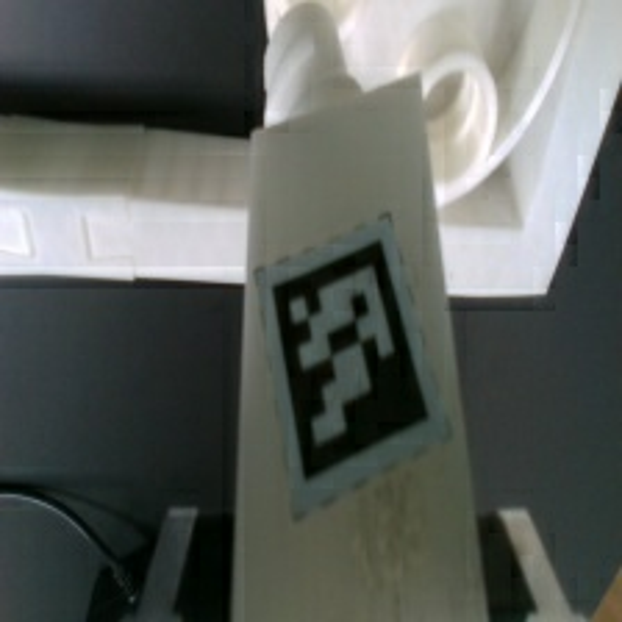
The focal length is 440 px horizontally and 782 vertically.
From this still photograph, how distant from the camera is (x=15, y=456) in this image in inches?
9.74

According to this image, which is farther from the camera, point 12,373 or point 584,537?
point 584,537

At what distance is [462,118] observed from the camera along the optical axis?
165 mm

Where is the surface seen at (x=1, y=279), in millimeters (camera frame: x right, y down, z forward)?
(-144, -7, 201)

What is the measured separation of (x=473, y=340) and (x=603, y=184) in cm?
7.3

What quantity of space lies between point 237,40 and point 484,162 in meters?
0.096

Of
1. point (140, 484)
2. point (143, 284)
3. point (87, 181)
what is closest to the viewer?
point (87, 181)

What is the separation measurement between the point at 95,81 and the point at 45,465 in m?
0.147

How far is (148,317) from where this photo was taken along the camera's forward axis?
0.217 m

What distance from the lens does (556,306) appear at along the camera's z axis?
0.771ft

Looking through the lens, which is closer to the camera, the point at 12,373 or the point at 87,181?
the point at 87,181

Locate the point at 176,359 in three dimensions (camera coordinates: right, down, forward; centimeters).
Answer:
(-7.2, 1.6, 22.9)

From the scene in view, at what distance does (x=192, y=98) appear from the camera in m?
0.175

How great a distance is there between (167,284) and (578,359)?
226mm

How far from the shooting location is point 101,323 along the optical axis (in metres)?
0.216

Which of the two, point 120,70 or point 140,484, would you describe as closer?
point 120,70

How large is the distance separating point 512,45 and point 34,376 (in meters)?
0.238

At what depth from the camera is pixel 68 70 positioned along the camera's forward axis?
0.168 m

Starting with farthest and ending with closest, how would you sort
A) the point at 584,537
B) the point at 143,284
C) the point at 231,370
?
1. the point at 584,537
2. the point at 231,370
3. the point at 143,284

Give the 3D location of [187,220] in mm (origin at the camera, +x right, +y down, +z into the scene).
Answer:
(-47, -18, 160)

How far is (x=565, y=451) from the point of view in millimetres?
285

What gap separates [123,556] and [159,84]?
197 mm

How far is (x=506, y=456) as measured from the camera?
282mm
